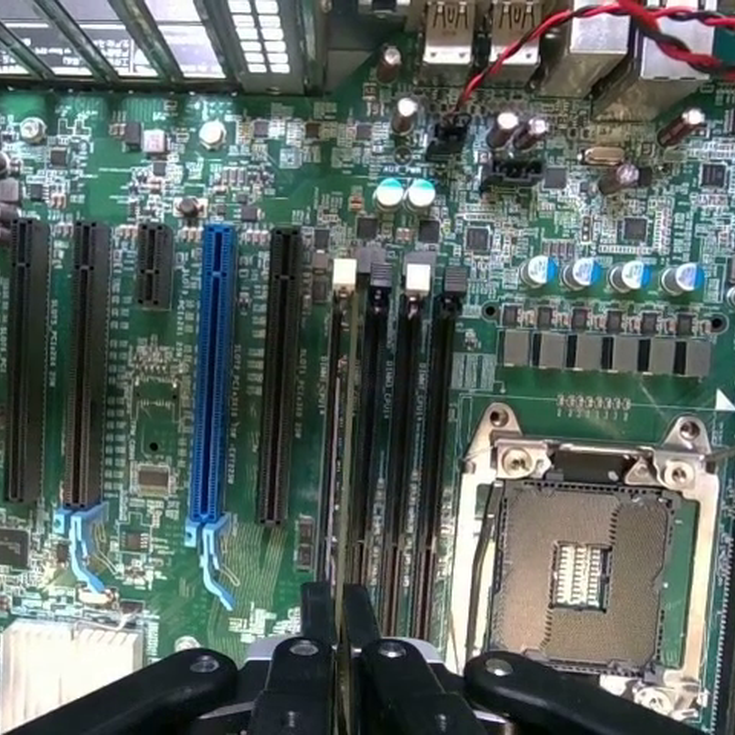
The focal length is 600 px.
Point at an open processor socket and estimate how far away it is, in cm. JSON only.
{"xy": [587, 567], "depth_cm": 18.5}
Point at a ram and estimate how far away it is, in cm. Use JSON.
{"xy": [337, 461], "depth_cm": 19.0}
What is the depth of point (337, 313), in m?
0.184
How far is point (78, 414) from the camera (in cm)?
18.8
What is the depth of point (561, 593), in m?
0.186
